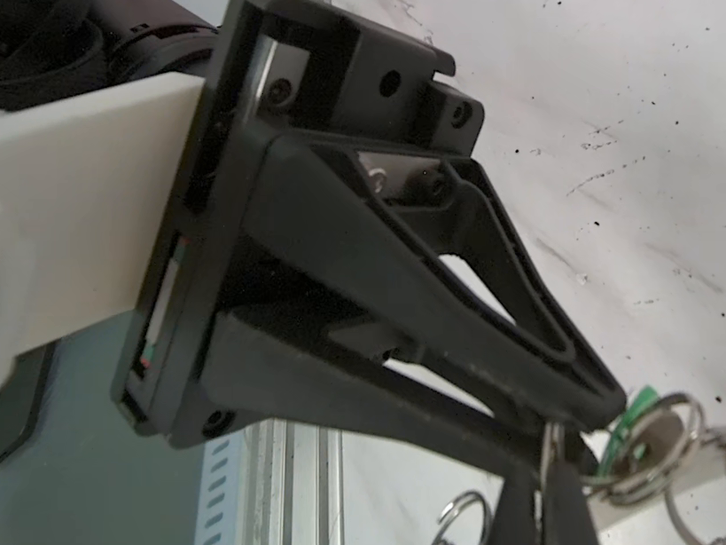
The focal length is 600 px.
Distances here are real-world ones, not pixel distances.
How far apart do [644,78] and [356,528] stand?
27.8 centimetres

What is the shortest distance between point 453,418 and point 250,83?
0.078 metres

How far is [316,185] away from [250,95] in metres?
0.027

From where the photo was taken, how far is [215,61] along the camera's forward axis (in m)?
0.136

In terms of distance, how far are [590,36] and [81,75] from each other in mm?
280

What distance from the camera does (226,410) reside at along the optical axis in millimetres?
157

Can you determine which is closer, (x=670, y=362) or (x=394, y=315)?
(x=394, y=315)

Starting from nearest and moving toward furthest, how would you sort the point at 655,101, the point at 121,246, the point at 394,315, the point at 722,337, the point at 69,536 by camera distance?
the point at 394,315 < the point at 121,246 < the point at 722,337 < the point at 655,101 < the point at 69,536

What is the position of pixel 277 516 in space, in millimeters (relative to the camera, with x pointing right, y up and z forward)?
(-42, -130, 406)

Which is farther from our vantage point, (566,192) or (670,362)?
(566,192)

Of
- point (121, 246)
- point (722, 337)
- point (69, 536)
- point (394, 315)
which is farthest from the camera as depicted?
point (69, 536)

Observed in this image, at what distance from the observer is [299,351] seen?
0.433 ft

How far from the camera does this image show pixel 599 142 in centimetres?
30.9

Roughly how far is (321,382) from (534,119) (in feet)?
0.893

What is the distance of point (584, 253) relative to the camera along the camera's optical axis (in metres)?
0.296

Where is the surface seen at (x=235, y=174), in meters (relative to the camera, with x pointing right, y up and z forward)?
(-0.024, 0.020, 0.133)

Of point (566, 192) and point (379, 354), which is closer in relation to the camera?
point (379, 354)

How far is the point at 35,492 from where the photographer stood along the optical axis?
655mm

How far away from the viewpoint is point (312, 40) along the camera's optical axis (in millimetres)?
137

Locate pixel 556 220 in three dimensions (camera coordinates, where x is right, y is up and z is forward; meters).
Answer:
(0.106, 0.026, 0.316)

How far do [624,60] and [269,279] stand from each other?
0.871ft

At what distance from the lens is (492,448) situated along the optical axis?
4.62 inches

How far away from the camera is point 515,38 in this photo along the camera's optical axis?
1.283 feet
